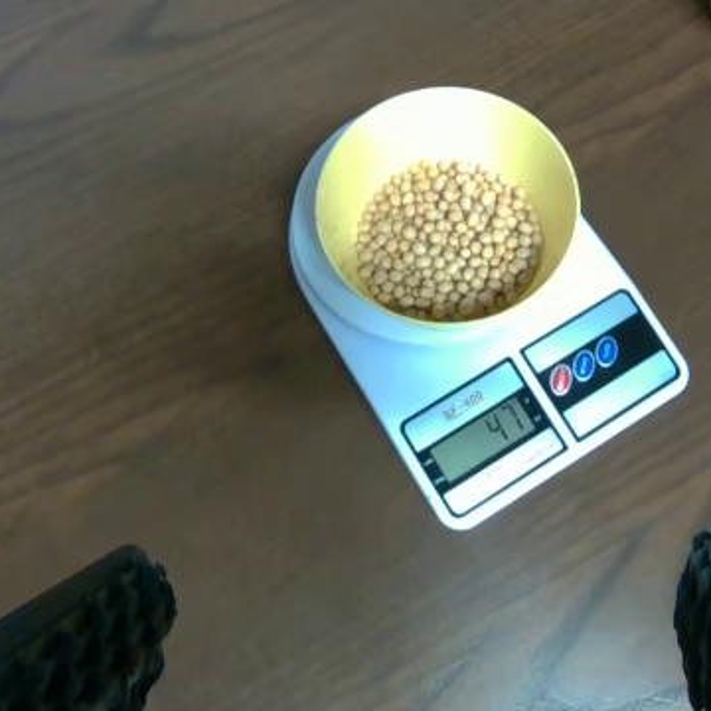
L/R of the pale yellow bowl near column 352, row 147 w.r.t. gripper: left
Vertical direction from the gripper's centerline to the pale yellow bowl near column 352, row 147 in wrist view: up
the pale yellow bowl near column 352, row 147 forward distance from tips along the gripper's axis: 24.8cm
